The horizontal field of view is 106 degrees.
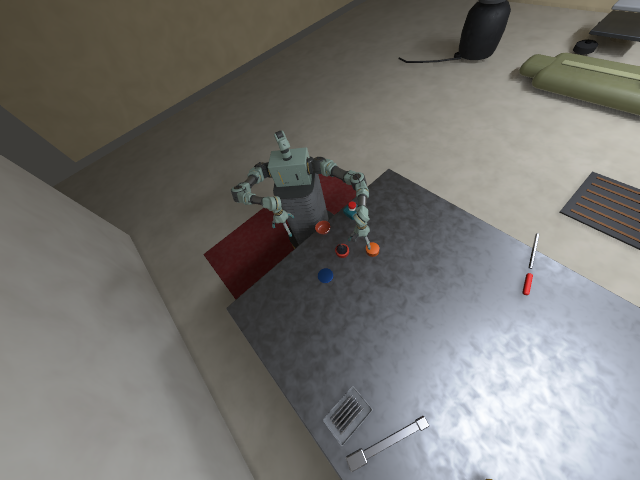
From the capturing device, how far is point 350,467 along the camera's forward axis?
1113mm

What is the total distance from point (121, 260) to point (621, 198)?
5142 millimetres

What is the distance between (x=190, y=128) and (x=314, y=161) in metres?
3.90

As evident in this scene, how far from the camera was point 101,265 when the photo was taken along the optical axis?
220.6cm

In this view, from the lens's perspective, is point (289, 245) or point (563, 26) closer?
point (289, 245)

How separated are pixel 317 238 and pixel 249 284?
48.24 inches

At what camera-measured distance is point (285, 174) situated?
175.6 centimetres

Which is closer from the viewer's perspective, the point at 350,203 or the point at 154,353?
the point at 350,203

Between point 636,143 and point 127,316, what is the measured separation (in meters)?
5.44

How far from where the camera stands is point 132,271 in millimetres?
2624

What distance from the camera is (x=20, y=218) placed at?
1.77 meters

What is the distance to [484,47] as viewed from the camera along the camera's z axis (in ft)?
12.39

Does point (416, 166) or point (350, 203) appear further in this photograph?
point (416, 166)

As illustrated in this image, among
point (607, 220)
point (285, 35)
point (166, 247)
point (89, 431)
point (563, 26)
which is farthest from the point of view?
point (285, 35)

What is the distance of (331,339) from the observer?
142.1cm

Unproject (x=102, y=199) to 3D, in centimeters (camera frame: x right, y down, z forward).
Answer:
(-341.4, -63.6, 382.5)

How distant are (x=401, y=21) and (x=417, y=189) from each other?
18.162 ft

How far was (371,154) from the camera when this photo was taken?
10.951 ft

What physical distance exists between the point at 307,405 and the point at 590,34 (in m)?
5.96

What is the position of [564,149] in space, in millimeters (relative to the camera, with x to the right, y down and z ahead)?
(2860, -1059, 2850)

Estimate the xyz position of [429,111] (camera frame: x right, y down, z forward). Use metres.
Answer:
(1.613, -1.892, 3.589)

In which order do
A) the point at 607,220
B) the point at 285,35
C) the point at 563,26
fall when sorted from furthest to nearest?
the point at 285,35 > the point at 563,26 > the point at 607,220

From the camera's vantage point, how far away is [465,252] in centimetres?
155.0
